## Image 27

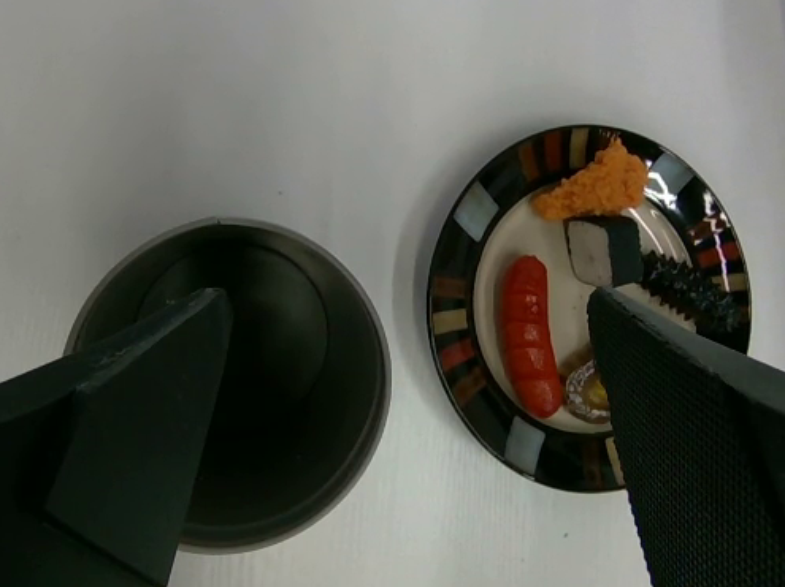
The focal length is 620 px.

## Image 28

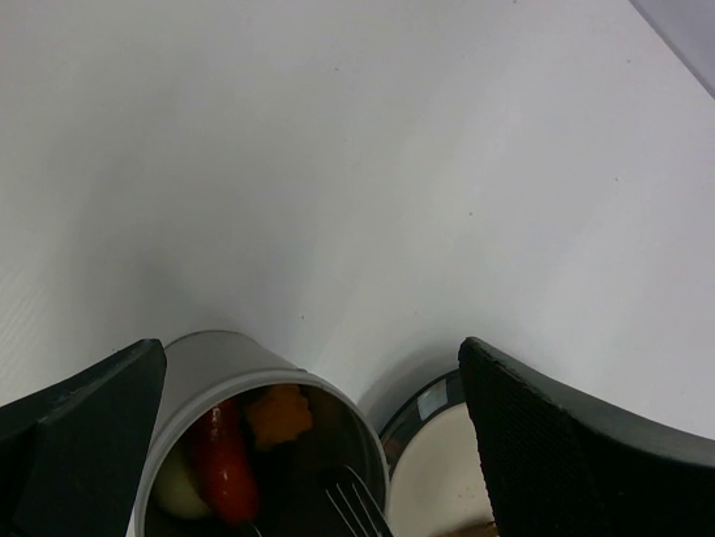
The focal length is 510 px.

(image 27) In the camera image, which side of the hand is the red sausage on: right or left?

right

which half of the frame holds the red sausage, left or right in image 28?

left

